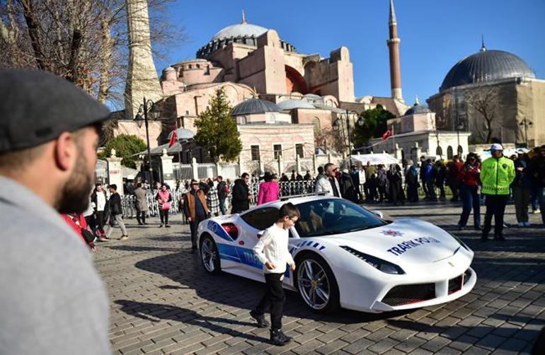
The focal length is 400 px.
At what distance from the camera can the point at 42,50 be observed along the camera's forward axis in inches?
424

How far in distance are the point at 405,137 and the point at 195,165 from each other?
33.0 meters

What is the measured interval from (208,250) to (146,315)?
2013 millimetres

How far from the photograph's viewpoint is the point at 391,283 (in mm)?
4203

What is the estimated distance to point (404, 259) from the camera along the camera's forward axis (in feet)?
14.6

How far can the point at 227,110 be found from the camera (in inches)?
1451

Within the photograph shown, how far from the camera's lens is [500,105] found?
60688 millimetres

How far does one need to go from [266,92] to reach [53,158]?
65.6 metres

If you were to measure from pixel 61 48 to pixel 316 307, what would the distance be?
408 inches

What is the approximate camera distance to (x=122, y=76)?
13.5 m

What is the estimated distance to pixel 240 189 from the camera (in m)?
10.2

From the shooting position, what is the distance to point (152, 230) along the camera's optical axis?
1443cm

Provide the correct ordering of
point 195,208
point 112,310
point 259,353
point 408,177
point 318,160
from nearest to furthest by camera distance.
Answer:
point 259,353
point 112,310
point 195,208
point 408,177
point 318,160

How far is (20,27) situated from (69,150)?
13086 millimetres

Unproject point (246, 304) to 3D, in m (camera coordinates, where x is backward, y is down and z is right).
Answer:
(-5.45, 1.74, -0.35)

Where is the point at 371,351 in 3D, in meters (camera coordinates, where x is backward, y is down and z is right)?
(-3.76, 1.65, 0.94)

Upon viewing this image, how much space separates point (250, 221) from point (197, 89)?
5367 centimetres

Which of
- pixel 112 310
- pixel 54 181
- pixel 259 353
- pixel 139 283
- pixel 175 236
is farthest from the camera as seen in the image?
pixel 175 236

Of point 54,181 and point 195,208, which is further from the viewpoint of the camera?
point 195,208

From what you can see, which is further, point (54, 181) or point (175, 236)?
point (175, 236)

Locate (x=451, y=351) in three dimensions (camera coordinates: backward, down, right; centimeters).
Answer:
(-363, 159, 163)

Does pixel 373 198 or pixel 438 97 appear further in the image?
pixel 438 97

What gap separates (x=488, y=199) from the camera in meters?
7.97
